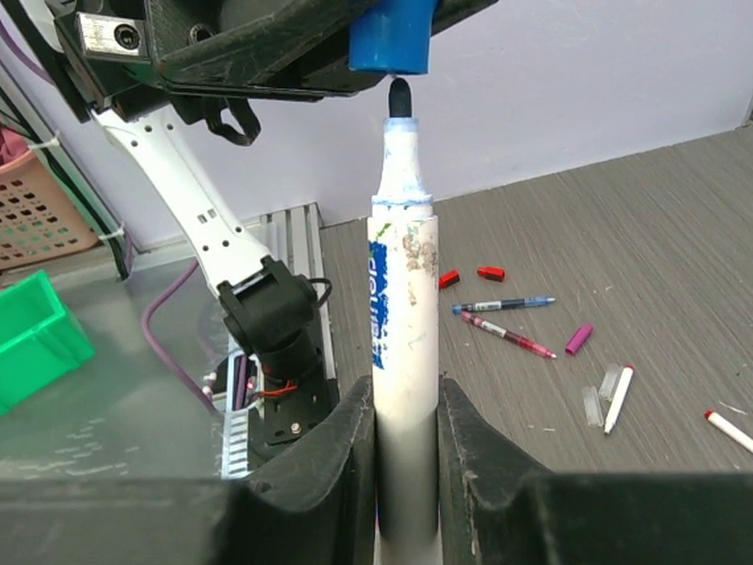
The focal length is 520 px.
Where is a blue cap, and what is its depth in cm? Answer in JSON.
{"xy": [390, 36], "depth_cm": 9.0}
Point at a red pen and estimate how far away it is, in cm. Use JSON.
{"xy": [510, 335], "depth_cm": 57.8}
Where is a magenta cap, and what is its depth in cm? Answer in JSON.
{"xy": [577, 337], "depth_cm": 55.9}
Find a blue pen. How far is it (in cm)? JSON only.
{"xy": [505, 305], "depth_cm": 61.1}
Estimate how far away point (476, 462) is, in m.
0.083
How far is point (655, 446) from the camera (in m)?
0.476
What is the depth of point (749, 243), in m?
0.622
